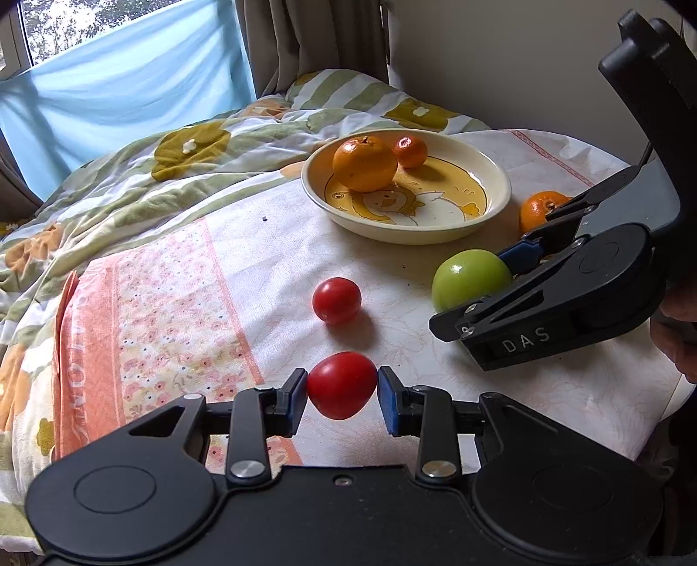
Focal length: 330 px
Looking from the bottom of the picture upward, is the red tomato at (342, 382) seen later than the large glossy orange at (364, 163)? no
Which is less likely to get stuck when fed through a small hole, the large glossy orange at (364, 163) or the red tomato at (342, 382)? the red tomato
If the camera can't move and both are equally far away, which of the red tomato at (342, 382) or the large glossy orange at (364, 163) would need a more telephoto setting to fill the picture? the red tomato
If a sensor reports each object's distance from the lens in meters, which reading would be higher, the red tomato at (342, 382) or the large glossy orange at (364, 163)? the large glossy orange
